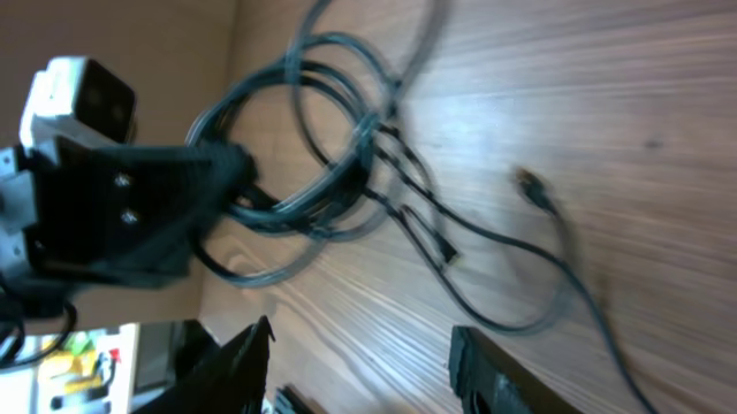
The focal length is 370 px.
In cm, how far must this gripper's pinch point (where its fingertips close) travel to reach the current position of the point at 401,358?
36.3

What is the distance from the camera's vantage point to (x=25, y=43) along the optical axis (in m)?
0.614

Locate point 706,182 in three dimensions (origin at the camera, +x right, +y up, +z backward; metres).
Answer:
(0.227, 0.016, -0.245)

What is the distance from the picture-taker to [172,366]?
7.100 ft

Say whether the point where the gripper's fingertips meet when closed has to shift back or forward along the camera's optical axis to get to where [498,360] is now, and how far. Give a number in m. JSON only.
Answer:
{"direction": "back", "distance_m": 0.022}

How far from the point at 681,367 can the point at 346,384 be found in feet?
1.193

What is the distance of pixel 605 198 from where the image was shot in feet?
0.941

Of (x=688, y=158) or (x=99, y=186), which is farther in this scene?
(x=688, y=158)

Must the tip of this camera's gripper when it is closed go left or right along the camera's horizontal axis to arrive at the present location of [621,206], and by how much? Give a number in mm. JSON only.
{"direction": "right", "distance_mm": 194}

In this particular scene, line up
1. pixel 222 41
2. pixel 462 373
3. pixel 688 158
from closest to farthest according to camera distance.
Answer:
pixel 462 373 < pixel 688 158 < pixel 222 41

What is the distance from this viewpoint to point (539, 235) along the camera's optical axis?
1.055ft

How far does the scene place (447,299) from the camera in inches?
15.21

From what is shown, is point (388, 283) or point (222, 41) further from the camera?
point (222, 41)

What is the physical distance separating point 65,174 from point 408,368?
367 millimetres

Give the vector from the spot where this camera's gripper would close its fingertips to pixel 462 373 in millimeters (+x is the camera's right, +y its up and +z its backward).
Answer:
(24, -6, 4)

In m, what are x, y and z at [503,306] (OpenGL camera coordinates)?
(0.128, -0.092, -0.342)

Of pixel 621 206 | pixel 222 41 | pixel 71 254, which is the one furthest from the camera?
pixel 222 41

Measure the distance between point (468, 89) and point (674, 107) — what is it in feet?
0.567

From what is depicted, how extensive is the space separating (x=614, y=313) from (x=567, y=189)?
101 millimetres

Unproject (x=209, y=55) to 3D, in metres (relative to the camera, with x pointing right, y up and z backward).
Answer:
(-0.335, 0.324, -0.799)

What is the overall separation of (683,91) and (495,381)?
0.293 m

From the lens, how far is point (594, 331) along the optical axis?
0.287m

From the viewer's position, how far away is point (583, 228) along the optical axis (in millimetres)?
297

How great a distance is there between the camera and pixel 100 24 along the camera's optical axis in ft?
2.201

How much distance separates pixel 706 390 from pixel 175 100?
0.881 metres

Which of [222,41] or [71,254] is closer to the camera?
[71,254]

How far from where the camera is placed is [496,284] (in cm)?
34.7
